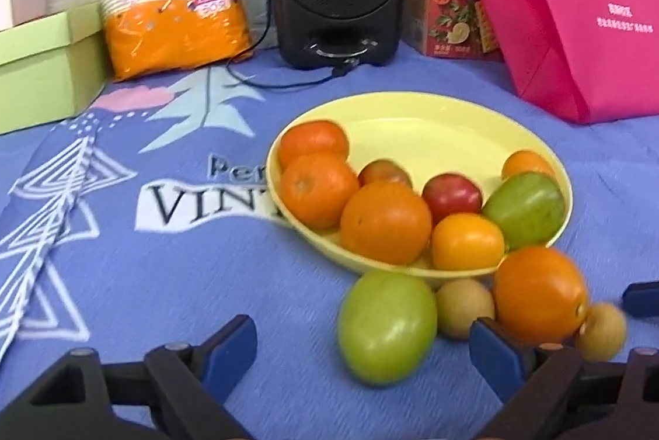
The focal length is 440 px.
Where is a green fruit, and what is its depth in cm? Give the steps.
Position in the image: (386, 326)
Edge pixels: (383, 385), (391, 272)
Size in pixels = sqrt((391 - 383)**2 + (385 - 272)**2) = 113 px
True size ~ 4.2 cm
Depth = focal length * true size / size in pixels = 440 * 4.2 / 113 = 16.4 cm
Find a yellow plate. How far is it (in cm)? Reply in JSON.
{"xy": [432, 134], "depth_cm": 31.5}
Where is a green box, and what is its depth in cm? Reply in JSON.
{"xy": [42, 70], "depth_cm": 27.6}
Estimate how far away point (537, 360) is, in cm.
10.0
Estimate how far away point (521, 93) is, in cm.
37.0
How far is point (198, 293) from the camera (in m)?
0.180
